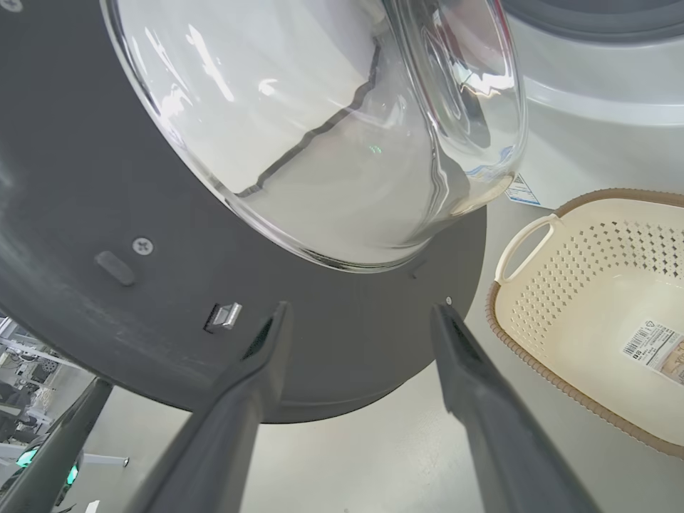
What's the camera's distance to the point at (417,427)? No need to be exact.
22 inches
Could you tell me how far apart the point at (622,422) and the point at (30,58) really are? No need to be exact.
19 inches
closer one? the point at (581,169) / the point at (647,105)
the point at (647,105)
